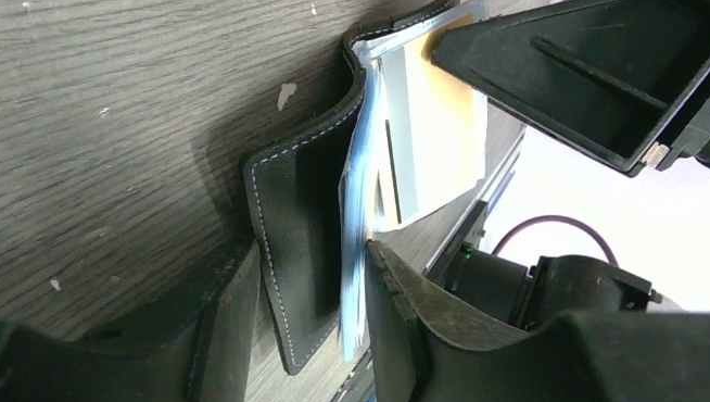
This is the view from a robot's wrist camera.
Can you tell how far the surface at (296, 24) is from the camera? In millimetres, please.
139 millimetres
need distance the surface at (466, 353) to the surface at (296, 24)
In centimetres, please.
11.7 centimetres
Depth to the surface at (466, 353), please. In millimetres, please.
48 millimetres
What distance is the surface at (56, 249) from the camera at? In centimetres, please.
8.9 centimetres
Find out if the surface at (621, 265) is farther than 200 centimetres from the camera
no
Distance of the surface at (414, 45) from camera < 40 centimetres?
yes
